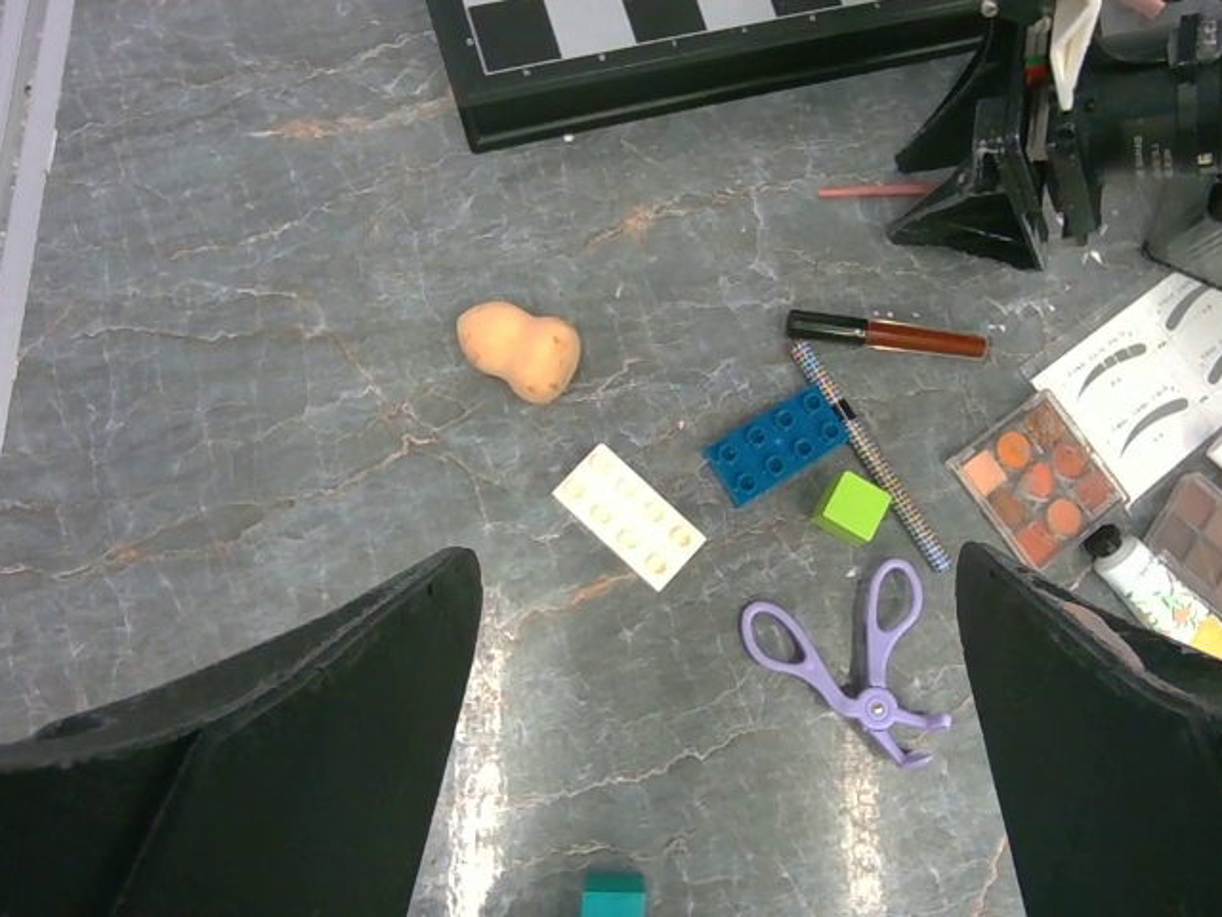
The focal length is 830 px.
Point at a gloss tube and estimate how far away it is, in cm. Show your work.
Position in the image: (810, 325)
Opposite edges: (785, 323), (988, 346)
Apparent span = √((988 - 785)² + (346 - 323)²) = 204 px
Actual span ≈ 10.3 cm
Depth = focal length · actual span / apparent span = 830 · 10.3 / 204 = 41.9 cm
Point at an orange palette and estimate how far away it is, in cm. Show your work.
Position in the image: (1035, 478)
Opposite edges: (997, 426), (1081, 539)
Apparent span = √((1081 - 997)² + (539 - 426)²) = 141 px
Actual span ≈ 6.9 cm
Depth = focal length · actual span / apparent span = 830 · 6.9 / 141 = 40.6 cm
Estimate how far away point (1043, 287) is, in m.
0.43
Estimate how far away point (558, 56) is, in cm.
37.7
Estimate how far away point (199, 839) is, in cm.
6.8
